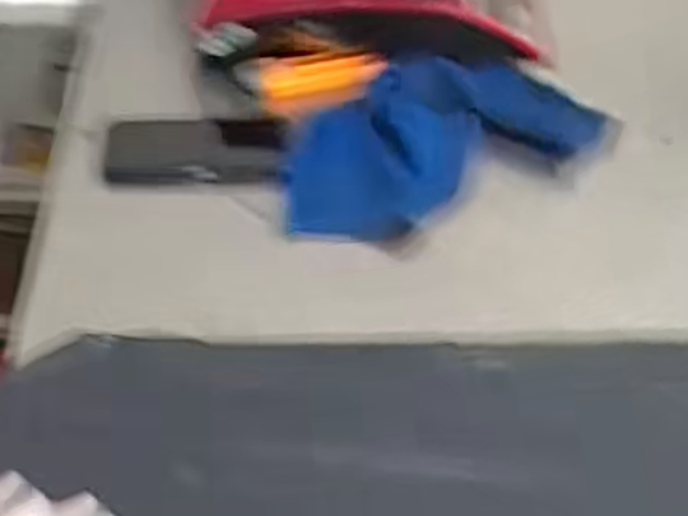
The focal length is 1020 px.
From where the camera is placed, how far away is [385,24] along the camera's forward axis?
0.849m

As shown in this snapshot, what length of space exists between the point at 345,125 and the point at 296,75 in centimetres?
8.8

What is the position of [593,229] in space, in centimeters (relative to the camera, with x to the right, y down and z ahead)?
(17.4, -2.0, 75.8)

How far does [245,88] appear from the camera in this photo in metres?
0.885

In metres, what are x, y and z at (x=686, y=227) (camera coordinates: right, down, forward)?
(0.243, -0.022, 0.773)

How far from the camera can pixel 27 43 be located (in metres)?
1.156

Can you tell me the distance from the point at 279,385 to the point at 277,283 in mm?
117

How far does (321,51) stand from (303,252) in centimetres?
19.7

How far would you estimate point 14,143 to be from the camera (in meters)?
1.397

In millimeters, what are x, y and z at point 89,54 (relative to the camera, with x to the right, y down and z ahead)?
(-297, -237, 1157)

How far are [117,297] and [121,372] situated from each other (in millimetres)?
147

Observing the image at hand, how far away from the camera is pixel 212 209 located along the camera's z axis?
79.1 cm

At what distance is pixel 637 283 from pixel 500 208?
109 mm

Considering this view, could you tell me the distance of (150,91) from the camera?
1.178 m

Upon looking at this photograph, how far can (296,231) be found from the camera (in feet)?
2.570

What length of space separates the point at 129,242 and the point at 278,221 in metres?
0.119

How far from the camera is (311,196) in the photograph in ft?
2.581

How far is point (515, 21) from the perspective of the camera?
88.0 cm
